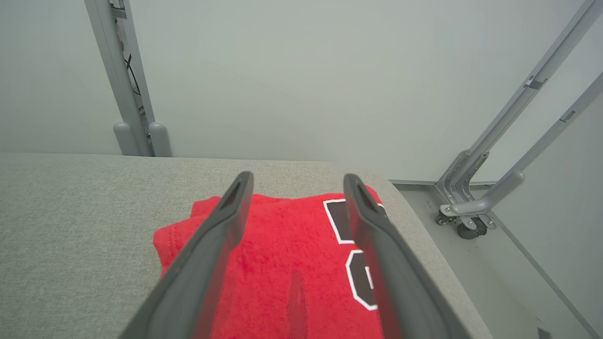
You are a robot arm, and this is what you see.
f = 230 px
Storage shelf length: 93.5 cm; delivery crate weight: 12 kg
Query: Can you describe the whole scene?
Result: A red piece of fabric with white-edged black shapes lies on a speckled grey-beige tabletop, with two dark gripper fingers in front of it. Plain pale panels stand behind and to the right, with grey metal posts. On the right, a wheeled base rests on a light floor.
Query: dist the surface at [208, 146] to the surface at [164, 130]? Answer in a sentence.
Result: The straight-line distance between the surface at [208, 146] and the surface at [164, 130] is 11 cm.
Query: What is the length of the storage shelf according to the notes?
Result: The storage shelf is 93.5 cm long.
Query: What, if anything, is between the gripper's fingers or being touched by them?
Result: Possibly the red cloth, but contact isn't clear
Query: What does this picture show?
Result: A gripper's two dark, blurry fingers reach over a red cloth with black and white markings lying on a speckled grey-beige surface.
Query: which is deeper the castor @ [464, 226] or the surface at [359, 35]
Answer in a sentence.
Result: Checking the castor @ [464, 226] against the surface at [359, 35], the farther from the camera turns out to be the castor @ [464, 226].
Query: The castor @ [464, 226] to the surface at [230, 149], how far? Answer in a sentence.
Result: Going straight from the castor @ [464, 226] to the surface at [230, 149] covers 76 cm.
